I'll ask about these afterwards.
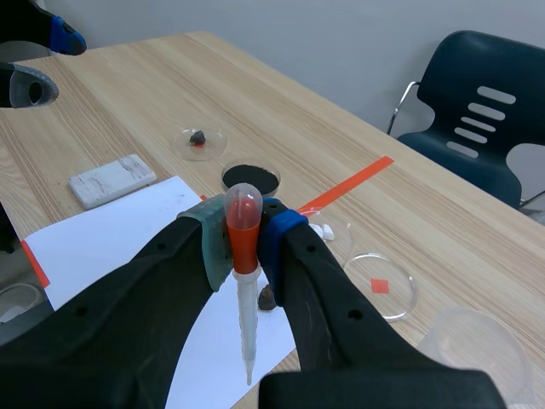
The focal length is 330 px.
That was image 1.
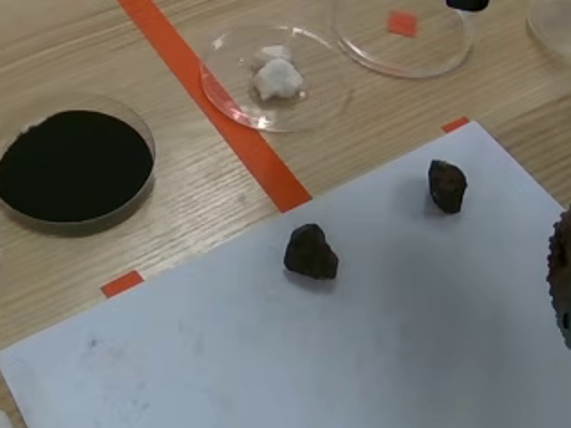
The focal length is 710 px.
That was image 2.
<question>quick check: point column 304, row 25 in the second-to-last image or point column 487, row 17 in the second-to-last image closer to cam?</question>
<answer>point column 487, row 17 in the second-to-last image</answer>
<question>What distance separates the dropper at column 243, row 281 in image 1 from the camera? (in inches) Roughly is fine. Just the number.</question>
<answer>5</answer>
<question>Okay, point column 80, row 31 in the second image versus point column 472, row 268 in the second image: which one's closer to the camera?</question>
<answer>point column 472, row 268 in the second image</answer>
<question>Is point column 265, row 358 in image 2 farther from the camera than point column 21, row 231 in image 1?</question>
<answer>No</answer>
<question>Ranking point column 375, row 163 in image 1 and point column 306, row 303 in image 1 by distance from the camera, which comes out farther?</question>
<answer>point column 375, row 163 in image 1</answer>
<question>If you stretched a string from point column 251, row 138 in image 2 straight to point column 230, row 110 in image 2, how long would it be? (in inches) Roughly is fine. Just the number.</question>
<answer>1</answer>
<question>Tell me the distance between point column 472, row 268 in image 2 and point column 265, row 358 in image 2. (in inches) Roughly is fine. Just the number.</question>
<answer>5</answer>
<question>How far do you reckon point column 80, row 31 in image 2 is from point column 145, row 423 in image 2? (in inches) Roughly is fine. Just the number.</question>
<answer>10</answer>
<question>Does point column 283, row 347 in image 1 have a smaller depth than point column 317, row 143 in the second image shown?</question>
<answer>Yes</answer>
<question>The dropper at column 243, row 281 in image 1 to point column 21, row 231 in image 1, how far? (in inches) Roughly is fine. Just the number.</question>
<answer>17</answer>
